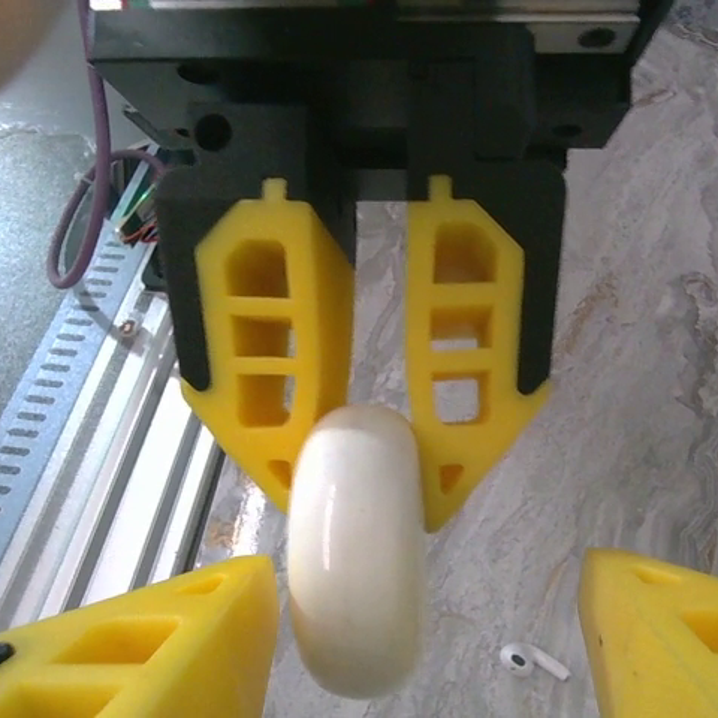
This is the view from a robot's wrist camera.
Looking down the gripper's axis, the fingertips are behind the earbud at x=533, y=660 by 11.4 centimetres.
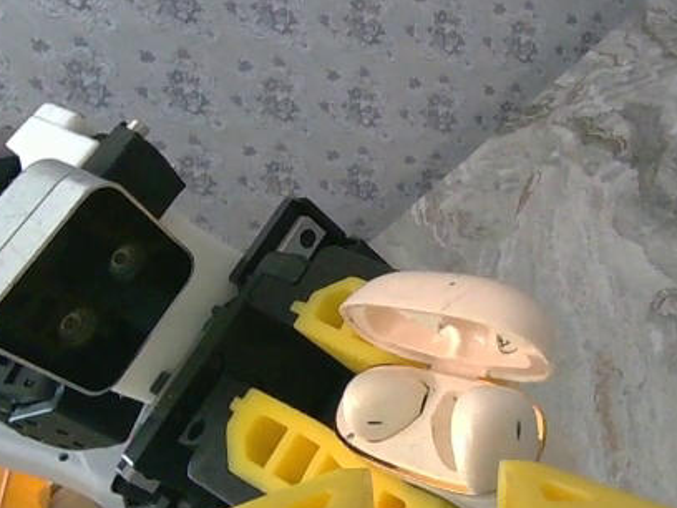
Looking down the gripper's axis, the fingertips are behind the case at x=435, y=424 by 3.9 centimetres.
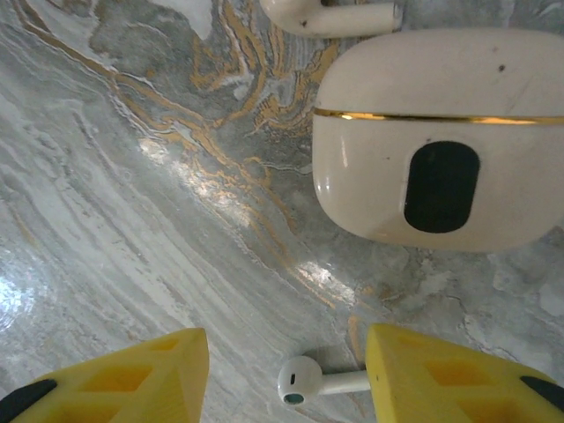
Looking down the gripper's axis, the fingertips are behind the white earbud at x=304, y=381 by 1.0 centimetres.
